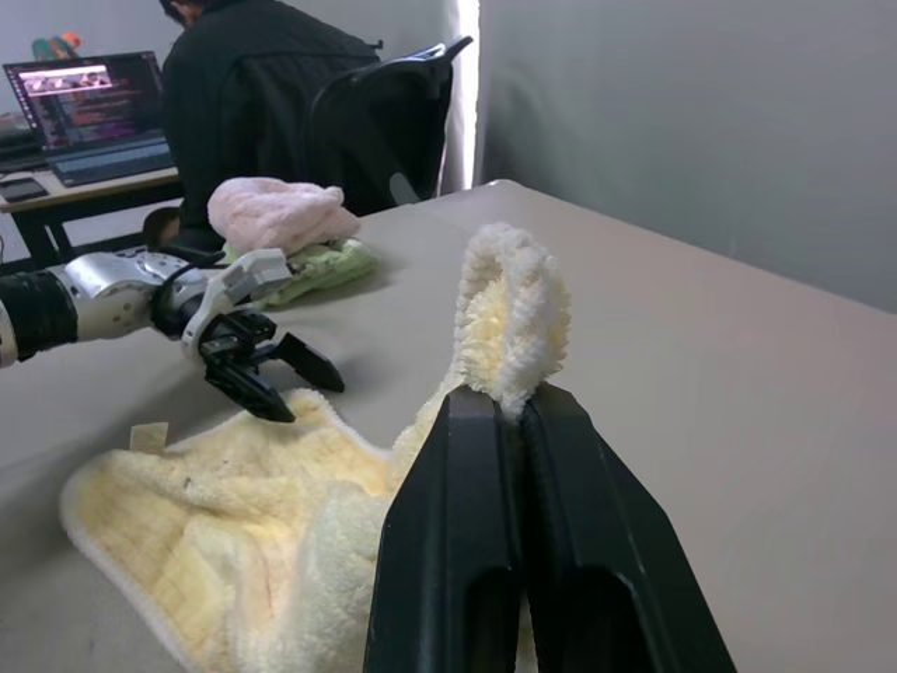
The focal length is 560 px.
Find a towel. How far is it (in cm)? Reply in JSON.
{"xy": [259, 213], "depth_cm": 59.3}
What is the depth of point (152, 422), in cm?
43.9
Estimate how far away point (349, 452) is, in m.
0.394
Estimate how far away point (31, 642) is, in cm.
29.0
